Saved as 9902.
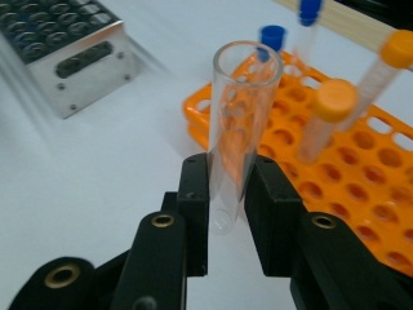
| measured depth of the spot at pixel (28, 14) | 28.7 centimeters. |
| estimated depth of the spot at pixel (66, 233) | 24.1 centimeters. |
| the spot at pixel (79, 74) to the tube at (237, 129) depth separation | 21.6 centimeters. |
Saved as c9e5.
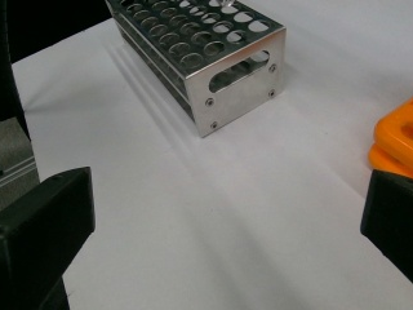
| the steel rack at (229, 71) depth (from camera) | 25.7 centimeters. |
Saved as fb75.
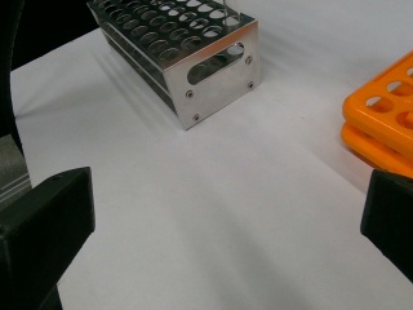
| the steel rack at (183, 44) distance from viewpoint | 25.6 centimeters. |
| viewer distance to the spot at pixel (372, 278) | 17.6 centimeters. |
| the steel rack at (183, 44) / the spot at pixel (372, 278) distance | 23.1 centimeters. |
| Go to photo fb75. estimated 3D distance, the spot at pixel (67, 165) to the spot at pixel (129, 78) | 14.8 centimeters. |
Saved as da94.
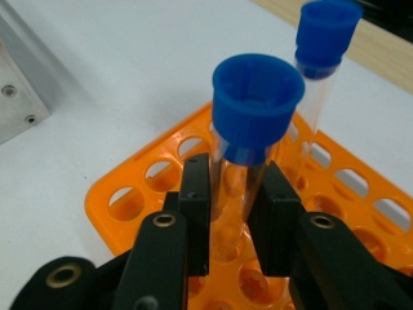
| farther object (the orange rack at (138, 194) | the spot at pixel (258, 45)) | The spot at pixel (258, 45). |
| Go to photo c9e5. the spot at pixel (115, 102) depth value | 34.2 centimeters. |
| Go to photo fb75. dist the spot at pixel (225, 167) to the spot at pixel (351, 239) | 11.2 centimeters. |
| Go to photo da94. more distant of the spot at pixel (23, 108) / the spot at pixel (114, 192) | The spot at pixel (23, 108). |
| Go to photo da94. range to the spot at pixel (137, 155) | 14.9 centimeters. |
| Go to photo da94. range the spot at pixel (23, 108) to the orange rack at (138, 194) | 13.0 centimeters. |
